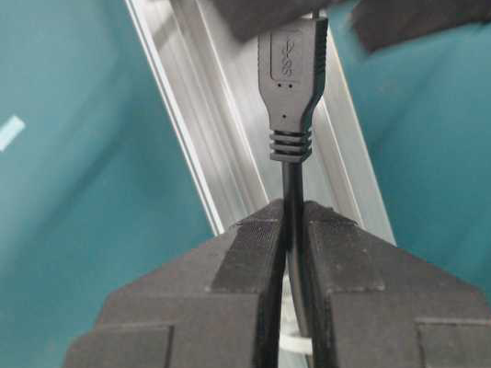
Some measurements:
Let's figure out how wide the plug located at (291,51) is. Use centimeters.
1.6 centimeters.

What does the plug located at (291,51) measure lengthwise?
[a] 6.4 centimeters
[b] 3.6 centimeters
b

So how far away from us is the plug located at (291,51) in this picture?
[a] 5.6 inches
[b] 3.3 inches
a

